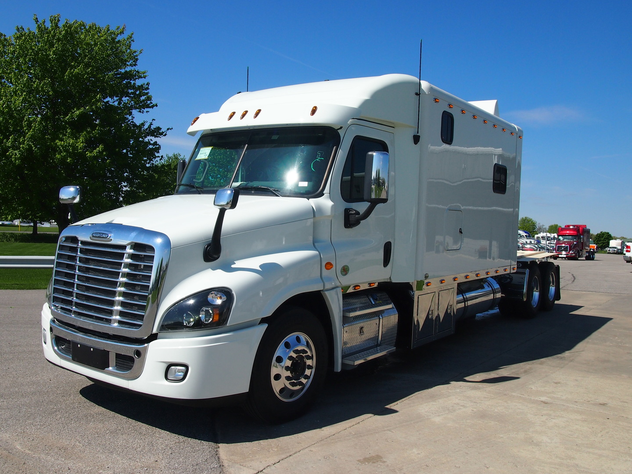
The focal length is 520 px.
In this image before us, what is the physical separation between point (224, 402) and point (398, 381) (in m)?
2.65

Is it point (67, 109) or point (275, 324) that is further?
point (67, 109)

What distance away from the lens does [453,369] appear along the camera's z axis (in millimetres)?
6688

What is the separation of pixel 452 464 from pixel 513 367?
11.1ft

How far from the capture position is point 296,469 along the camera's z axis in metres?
3.69

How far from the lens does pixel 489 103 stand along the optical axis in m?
8.96

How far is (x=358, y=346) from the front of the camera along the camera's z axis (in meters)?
5.40

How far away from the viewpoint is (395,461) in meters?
3.88

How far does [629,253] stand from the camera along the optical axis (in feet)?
133

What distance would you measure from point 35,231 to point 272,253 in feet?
168

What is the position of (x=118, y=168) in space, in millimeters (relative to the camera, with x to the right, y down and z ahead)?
(-10834, -3748, 28766)

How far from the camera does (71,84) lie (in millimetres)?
27922

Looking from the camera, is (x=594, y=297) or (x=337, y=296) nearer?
(x=337, y=296)

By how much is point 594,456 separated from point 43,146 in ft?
92.4

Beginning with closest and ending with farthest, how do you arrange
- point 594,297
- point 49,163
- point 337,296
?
point 337,296 → point 594,297 → point 49,163

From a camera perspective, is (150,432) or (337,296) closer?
(150,432)

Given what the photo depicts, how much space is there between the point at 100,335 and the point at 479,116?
6077 mm

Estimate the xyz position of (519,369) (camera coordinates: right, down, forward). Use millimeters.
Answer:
(2618, 1709, 6742)

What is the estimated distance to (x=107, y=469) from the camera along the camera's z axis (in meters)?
3.60

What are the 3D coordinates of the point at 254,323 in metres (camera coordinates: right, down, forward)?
(-0.49, 0.69, 4.16)

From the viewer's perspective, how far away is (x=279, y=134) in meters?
5.30

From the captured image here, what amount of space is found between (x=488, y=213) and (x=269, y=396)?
5.27 meters

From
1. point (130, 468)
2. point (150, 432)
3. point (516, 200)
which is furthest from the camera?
point (516, 200)
